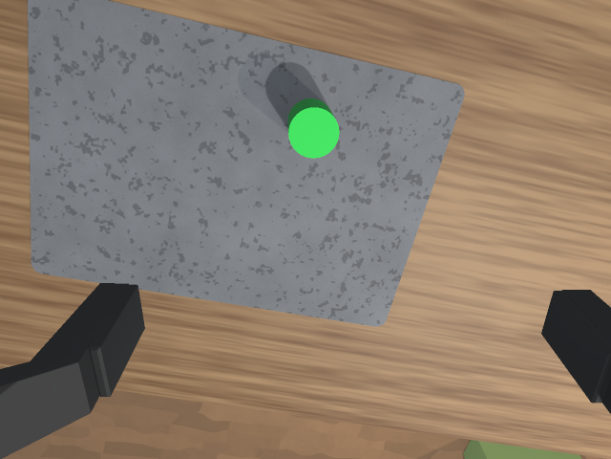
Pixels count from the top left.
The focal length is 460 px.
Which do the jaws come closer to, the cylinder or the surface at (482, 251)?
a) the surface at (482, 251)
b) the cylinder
b

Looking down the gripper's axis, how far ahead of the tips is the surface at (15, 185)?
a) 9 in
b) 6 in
a

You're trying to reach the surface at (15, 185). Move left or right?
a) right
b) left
b

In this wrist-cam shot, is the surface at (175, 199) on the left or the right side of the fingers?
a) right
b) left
b

